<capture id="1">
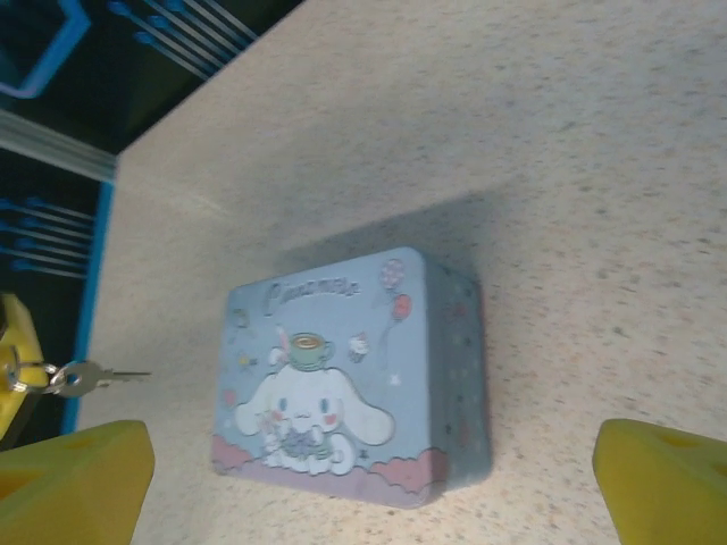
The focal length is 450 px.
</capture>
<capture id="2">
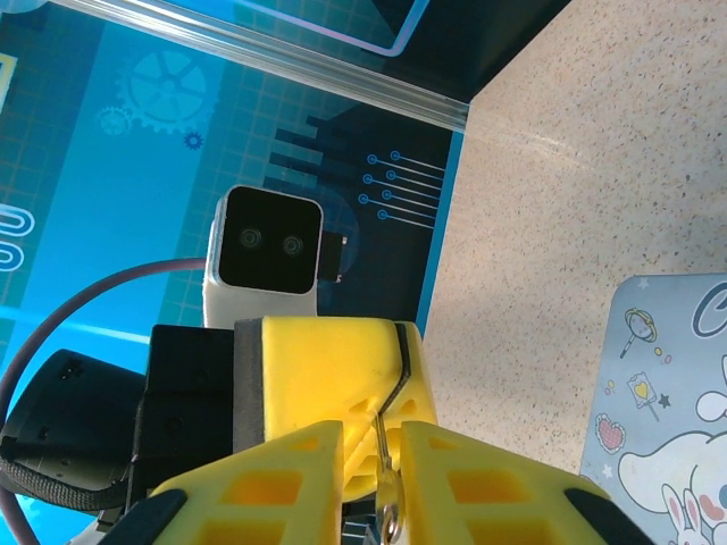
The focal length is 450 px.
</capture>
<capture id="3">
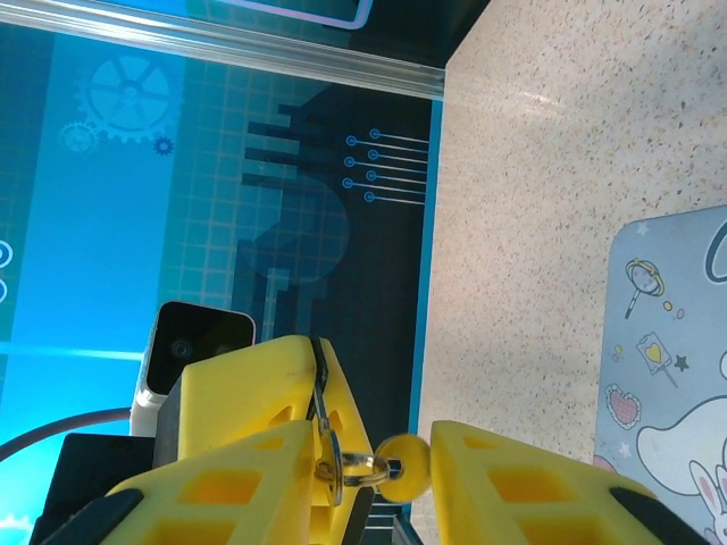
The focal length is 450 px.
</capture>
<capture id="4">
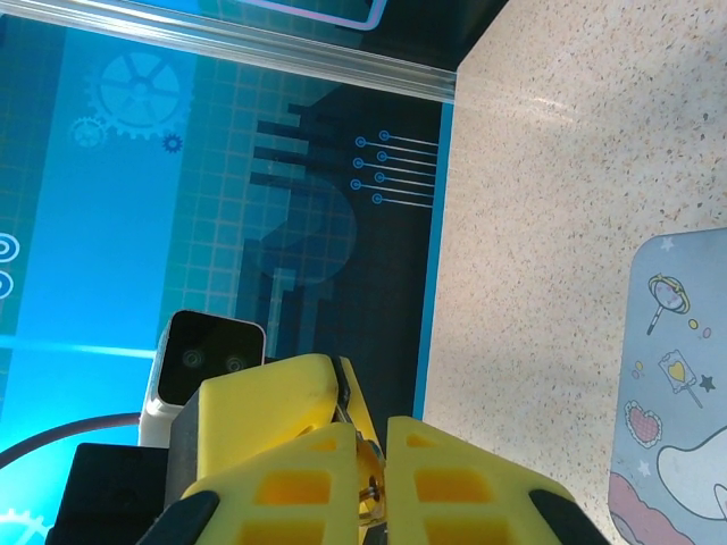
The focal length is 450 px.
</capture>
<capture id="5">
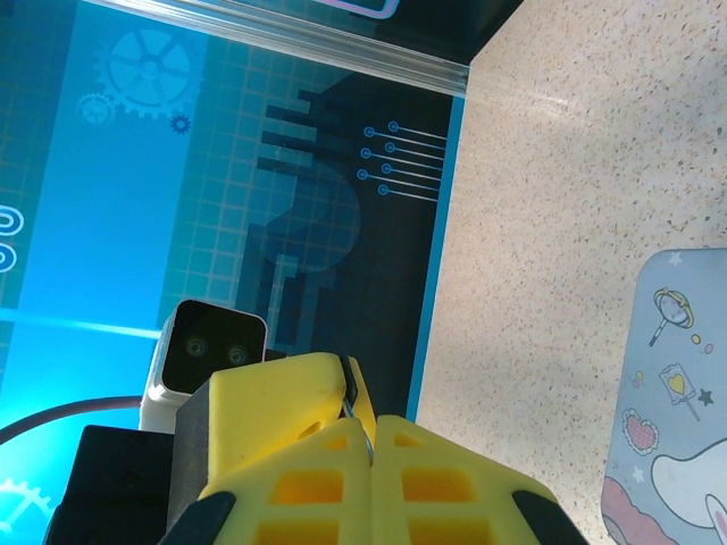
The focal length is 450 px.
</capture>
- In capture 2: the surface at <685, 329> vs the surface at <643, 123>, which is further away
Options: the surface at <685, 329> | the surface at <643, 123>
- the surface at <643, 123>
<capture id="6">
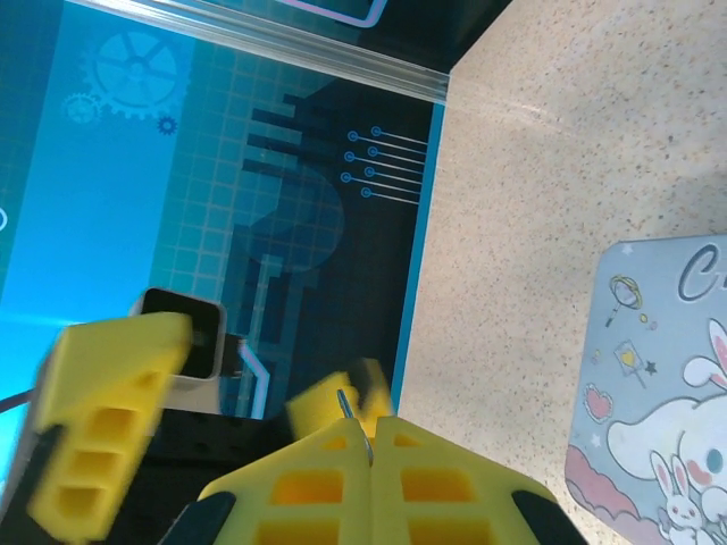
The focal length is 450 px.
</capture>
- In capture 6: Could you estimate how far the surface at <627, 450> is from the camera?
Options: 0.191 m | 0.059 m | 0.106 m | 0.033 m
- 0.191 m
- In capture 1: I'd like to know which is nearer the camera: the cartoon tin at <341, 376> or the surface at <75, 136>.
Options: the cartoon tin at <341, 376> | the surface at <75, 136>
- the cartoon tin at <341, 376>
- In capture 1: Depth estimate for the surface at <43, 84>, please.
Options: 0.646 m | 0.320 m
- 0.646 m
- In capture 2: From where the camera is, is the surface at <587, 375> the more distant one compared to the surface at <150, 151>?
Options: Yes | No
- No
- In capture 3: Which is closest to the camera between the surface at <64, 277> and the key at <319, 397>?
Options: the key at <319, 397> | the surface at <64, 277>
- the key at <319, 397>
